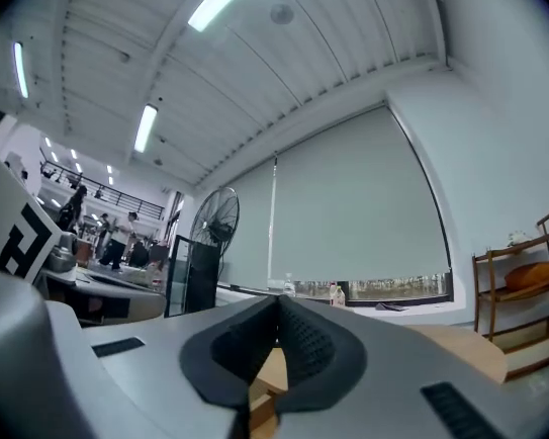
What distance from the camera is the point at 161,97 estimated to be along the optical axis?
1783 millimetres

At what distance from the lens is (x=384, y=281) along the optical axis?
44.25 inches

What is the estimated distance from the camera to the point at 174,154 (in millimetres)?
3096

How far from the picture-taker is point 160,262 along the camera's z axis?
2961 mm

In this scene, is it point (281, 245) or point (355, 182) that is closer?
point (355, 182)

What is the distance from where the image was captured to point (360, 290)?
125.1cm

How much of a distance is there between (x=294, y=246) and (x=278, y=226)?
40.0cm

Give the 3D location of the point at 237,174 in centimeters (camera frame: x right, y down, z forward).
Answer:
(-84.6, -101.5, 333.3)

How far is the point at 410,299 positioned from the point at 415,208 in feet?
2.582

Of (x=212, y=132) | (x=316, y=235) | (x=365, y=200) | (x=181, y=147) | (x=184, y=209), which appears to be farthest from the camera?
(x=184, y=209)

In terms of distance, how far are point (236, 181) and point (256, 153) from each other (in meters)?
0.867

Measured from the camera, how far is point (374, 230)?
1.258 meters

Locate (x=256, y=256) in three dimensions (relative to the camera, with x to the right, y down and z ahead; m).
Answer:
(-0.263, 0.534, 2.175)

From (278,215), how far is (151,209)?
328.51 inches

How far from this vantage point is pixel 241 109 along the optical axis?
2163 mm

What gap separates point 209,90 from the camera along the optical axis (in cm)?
181.1

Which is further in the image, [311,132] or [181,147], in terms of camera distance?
[181,147]

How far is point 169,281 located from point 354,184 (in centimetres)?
248.5

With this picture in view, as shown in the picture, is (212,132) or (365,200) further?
(212,132)

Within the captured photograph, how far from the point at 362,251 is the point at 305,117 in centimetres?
196.1

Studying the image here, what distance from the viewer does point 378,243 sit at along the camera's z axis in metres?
1.201

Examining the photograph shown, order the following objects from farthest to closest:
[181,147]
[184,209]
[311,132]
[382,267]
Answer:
[184,209] → [181,147] → [311,132] → [382,267]

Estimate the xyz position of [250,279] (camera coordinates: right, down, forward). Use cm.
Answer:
(-35.0, 86.6, 211.2)
